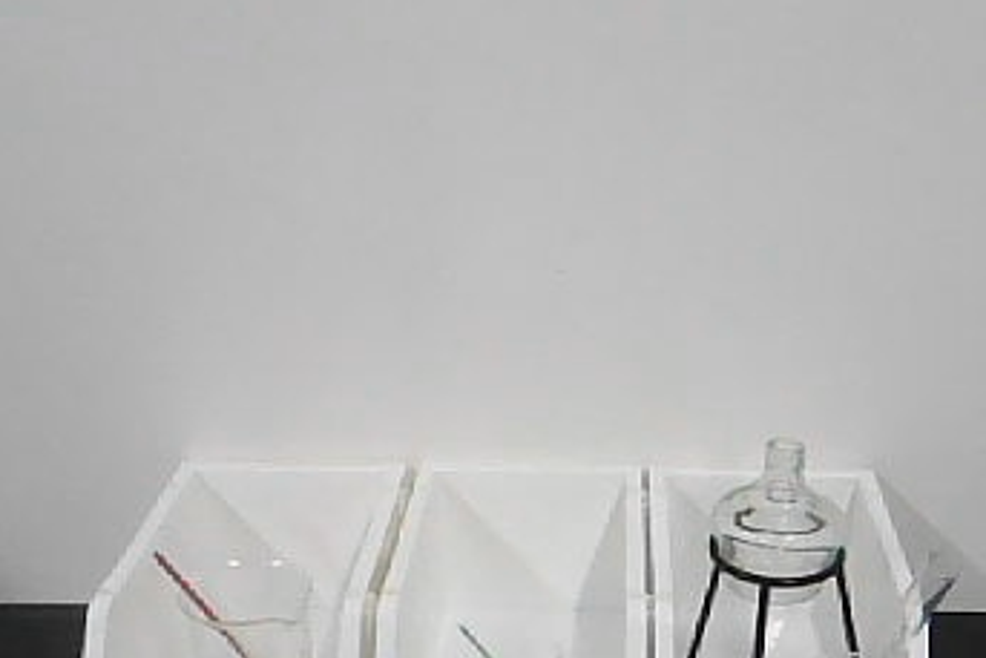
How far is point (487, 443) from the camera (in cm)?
96.5
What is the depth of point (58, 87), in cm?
87.9
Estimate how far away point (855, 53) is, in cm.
85.7
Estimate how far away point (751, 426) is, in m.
0.96
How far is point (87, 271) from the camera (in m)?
0.92
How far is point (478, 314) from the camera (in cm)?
92.9
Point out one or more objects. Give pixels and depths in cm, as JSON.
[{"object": "round glass flask", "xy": [780, 527], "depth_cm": 82.6}, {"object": "glass beaker in left bin", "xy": [265, 604], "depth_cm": 98.2}, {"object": "black tripod stand", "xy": [766, 581], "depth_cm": 83.2}]
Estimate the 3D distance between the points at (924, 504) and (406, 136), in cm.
42.5
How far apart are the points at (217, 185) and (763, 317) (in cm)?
35.9
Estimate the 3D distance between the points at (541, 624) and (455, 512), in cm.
10.0
